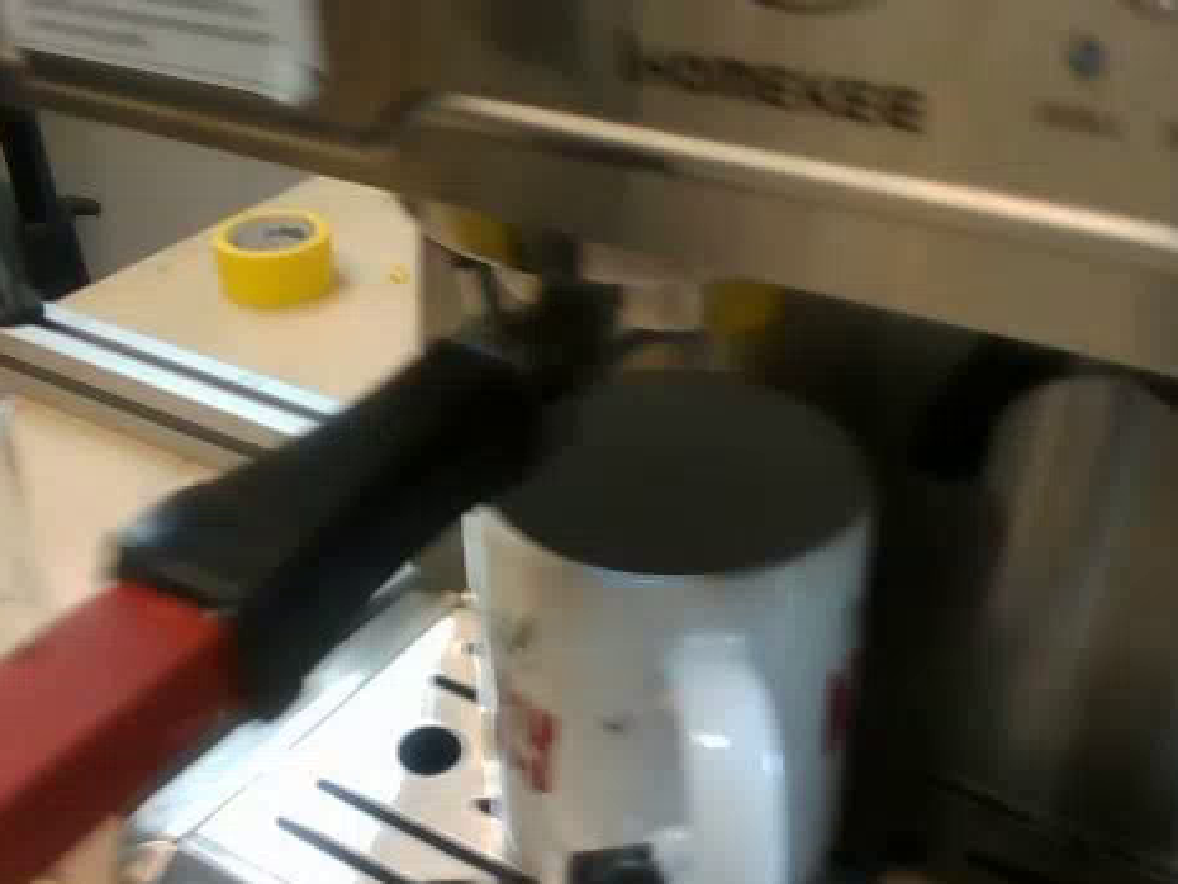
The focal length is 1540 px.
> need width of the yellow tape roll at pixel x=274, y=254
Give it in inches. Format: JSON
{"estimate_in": 2.3}
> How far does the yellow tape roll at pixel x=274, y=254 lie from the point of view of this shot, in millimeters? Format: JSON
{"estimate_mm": 718}
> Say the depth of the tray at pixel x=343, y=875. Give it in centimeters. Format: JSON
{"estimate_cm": 35.7}
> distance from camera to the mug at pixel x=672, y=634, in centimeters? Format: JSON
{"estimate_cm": 28.7}
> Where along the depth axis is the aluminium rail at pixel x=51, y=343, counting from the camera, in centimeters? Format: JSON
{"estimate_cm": 65.0}
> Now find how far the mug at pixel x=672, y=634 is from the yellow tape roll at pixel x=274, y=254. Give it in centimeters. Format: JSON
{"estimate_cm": 48.6}
